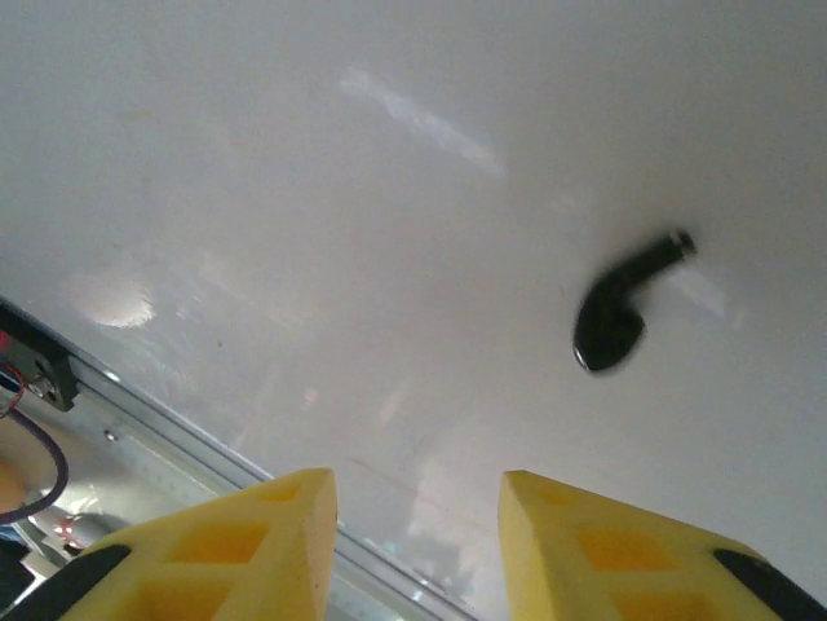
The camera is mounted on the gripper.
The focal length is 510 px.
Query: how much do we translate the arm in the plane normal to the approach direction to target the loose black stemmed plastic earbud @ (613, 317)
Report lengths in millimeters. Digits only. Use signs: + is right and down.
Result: 40, -24
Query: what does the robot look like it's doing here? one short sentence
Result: The open gripper seems to be moving in to pick up a black earbud.
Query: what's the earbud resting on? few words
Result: a shiny whitish-grey surface
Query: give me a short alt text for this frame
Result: Yellow gripper fingers near a black earbud
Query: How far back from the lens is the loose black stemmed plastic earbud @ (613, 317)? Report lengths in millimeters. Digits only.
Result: 104
